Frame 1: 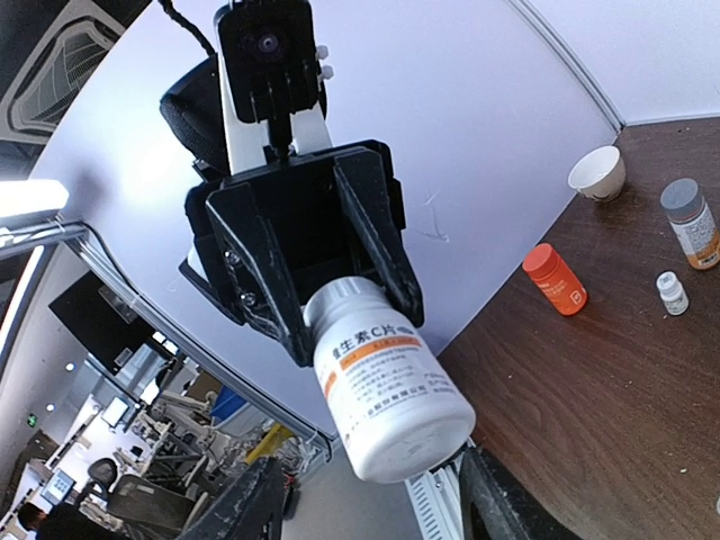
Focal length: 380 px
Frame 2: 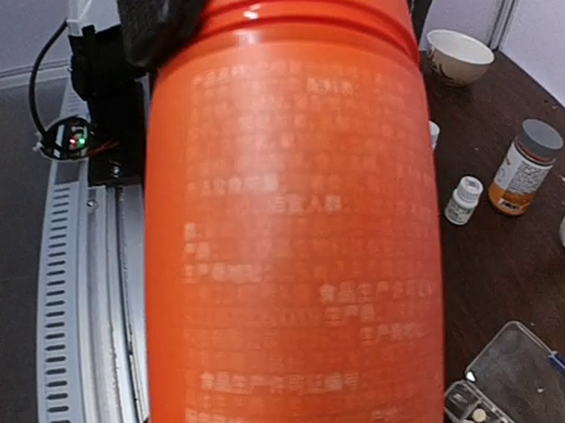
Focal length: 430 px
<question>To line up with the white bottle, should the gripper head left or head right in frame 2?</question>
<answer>right</answer>
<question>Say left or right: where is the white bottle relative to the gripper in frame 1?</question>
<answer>right</answer>
